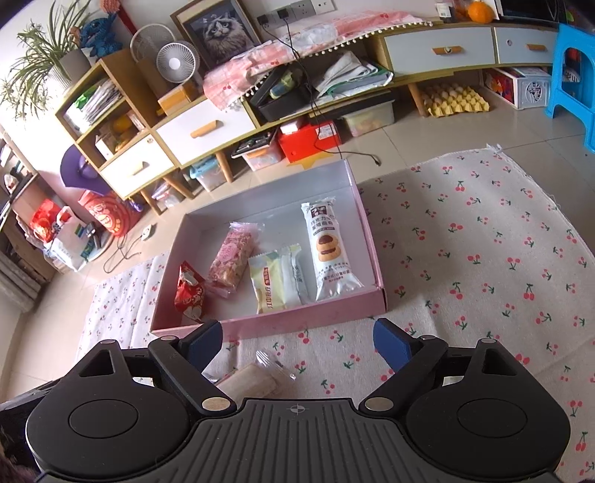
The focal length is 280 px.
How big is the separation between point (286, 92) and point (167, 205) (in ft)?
2.685

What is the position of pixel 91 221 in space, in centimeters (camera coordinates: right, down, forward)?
(-129.2, -21.7, 137.0)

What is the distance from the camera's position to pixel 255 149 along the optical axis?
0.995 metres

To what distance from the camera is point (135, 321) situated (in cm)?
36.2

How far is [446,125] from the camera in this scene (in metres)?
0.869

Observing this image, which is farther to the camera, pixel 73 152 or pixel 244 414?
pixel 73 152

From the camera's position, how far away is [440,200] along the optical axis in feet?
0.951

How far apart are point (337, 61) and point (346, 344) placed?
98.1cm

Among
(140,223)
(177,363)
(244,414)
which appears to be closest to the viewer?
(244,414)

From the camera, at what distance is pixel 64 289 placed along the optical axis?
143.2cm

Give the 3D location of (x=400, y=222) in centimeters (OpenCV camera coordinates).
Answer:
(11.3, -3.7, 29.2)

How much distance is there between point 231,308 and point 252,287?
0.034m

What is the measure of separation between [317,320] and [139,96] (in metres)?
1.113

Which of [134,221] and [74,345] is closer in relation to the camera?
[74,345]

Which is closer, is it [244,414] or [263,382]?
[244,414]

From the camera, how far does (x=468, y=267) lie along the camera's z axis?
23.0 cm

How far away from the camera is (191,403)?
0.184 ft

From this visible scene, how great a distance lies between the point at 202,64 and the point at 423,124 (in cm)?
93.5

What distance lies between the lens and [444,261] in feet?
0.801

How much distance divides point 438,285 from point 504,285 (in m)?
0.067

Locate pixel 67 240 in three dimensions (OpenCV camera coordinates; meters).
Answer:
(-1.439, -0.094, 1.288)

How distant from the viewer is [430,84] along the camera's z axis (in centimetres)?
97.8

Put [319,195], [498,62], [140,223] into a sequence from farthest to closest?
[140,223]
[498,62]
[319,195]
